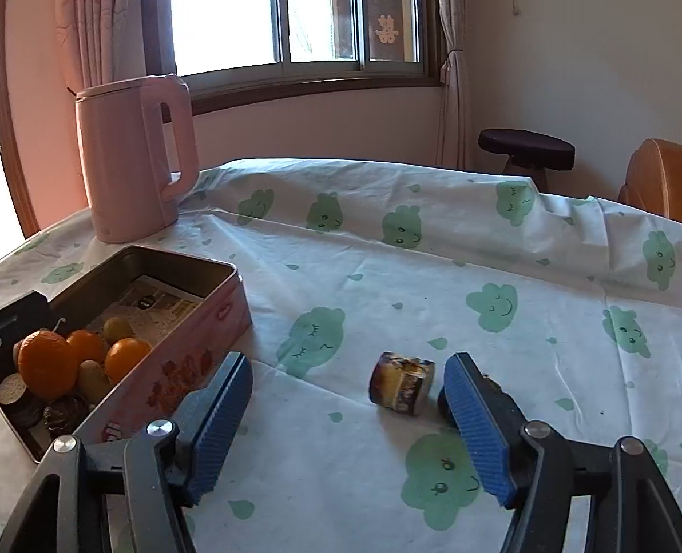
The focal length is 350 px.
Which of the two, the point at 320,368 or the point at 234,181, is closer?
the point at 320,368

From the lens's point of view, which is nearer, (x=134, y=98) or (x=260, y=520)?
(x=260, y=520)

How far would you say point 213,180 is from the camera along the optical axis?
1.535 feet

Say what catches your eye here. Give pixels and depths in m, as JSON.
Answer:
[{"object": "white cloth", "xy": [457, 273], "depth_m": 0.312}]

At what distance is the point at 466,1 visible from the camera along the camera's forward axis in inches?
64.92

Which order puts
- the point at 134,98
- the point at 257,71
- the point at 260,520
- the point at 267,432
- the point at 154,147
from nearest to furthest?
1. the point at 260,520
2. the point at 267,432
3. the point at 134,98
4. the point at 154,147
5. the point at 257,71

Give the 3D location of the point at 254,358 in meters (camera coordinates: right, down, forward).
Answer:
(-0.060, 0.058, 0.237)

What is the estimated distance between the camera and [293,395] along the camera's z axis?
0.683 feet

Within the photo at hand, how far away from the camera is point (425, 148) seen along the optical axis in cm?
210.9

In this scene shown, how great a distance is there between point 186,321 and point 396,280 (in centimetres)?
18.0

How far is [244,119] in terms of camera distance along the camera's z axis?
1.216 m

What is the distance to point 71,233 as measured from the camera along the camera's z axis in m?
0.415

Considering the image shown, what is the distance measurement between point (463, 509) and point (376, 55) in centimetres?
209.1

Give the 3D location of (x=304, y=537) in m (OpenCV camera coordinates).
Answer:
(-0.018, 0.124, 0.132)

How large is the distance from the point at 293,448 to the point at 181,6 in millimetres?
1411

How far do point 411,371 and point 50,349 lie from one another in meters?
0.224

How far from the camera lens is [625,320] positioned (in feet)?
0.753

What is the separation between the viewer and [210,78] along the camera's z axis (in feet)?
3.586
